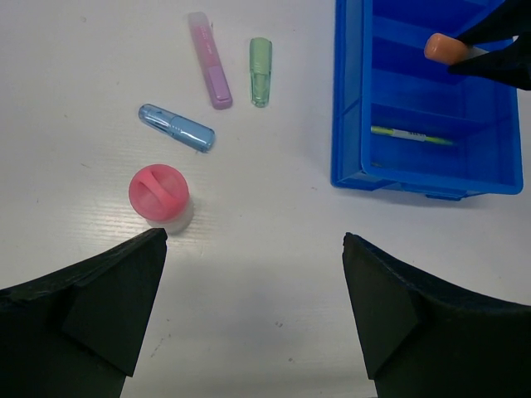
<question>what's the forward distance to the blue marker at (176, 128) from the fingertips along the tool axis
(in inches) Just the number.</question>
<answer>7.9</answer>
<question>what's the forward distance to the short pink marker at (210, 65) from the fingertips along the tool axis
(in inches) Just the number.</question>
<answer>10.8</answer>
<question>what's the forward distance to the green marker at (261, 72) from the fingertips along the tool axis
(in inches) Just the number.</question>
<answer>11.1</answer>
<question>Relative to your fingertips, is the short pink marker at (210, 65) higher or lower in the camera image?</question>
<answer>higher</answer>
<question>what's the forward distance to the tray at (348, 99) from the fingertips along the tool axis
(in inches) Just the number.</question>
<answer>9.4</answer>
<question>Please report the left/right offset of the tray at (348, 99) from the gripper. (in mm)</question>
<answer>97 right</answer>
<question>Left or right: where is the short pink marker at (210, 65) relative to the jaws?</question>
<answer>left</answer>
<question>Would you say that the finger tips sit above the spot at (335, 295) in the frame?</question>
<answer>yes</answer>
